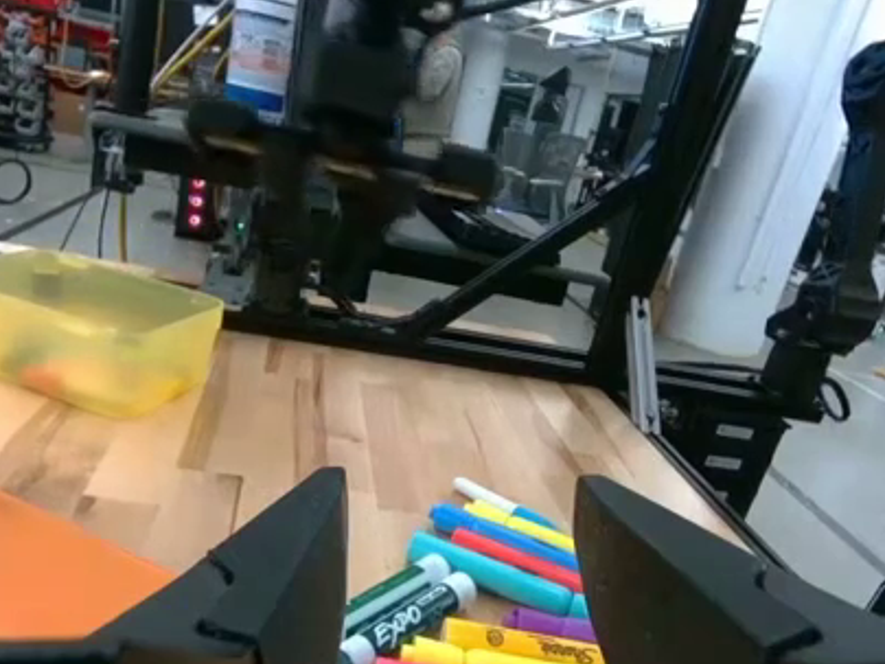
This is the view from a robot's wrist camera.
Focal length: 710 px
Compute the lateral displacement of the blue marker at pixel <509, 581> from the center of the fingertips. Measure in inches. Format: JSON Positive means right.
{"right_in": 1.8}
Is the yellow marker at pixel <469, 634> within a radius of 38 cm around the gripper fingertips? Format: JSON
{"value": true}
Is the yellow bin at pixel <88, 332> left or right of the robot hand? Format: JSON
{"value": "left"}
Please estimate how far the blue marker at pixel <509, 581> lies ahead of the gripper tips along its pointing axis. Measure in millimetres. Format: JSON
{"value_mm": 231}
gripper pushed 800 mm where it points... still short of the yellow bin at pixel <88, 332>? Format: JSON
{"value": false}
